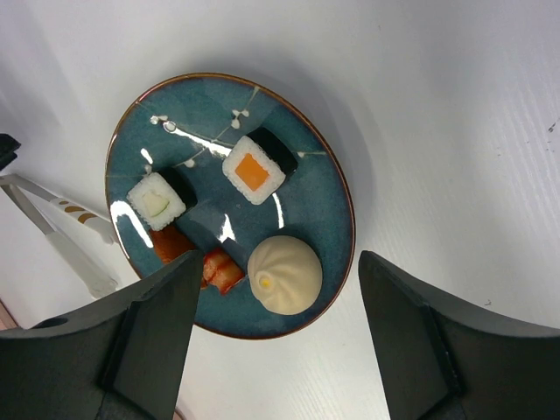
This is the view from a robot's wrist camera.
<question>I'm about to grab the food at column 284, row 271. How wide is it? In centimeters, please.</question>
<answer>The width of the food at column 284, row 271 is 5.3 centimeters.</answer>
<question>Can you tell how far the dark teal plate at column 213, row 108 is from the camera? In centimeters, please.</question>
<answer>From where the picture was taken, the dark teal plate at column 213, row 108 is about 24.4 centimeters away.</answer>
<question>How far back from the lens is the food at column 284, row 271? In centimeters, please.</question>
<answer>The food at column 284, row 271 lies at roughly 23.5 centimeters from the camera.</answer>
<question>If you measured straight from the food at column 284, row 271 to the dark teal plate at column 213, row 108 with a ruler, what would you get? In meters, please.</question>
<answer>Going straight from the food at column 284, row 271 to the dark teal plate at column 213, row 108 covers 0.126 meters.</answer>
